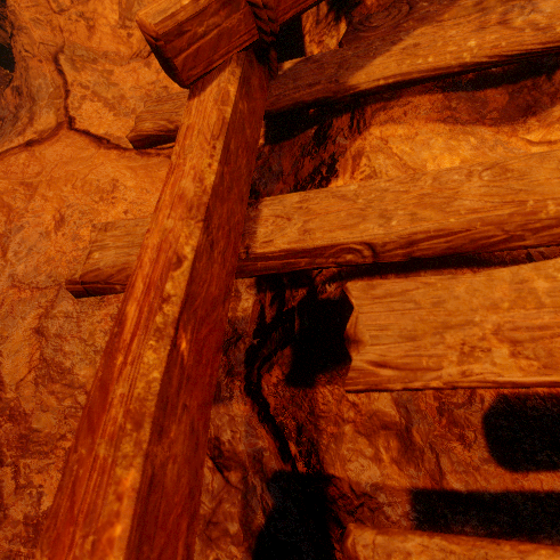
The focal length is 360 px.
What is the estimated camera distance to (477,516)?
760mm

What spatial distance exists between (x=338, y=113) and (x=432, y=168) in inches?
18.8

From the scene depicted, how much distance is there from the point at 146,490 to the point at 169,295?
1.06 feet

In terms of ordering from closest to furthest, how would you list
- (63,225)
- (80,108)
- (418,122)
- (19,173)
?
(418,122) → (63,225) → (19,173) → (80,108)

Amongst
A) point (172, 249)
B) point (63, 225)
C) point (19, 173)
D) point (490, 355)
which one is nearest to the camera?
point (490, 355)

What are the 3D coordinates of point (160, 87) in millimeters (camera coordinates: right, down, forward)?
(-677, -1100, 2293)

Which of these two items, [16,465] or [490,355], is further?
[16,465]

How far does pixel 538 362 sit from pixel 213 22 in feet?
3.85

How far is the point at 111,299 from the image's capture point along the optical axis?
1.56 meters

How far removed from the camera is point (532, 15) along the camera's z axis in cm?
115

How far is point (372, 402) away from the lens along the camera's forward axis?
3.14ft

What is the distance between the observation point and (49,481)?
129 centimetres

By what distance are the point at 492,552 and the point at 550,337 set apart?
37cm

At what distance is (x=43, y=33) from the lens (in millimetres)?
2421

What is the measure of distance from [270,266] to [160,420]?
1.57 feet

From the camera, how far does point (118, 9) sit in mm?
2550

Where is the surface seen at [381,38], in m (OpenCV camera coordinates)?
(0.37, -0.85, 1.35)

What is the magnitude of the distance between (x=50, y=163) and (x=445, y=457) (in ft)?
7.47

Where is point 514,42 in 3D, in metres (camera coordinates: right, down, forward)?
(0.72, -0.71, 1.11)

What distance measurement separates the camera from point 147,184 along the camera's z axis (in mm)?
1881

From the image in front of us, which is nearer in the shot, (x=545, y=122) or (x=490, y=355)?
(x=490, y=355)

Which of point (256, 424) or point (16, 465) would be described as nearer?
point (256, 424)

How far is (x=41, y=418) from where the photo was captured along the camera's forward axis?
139 centimetres
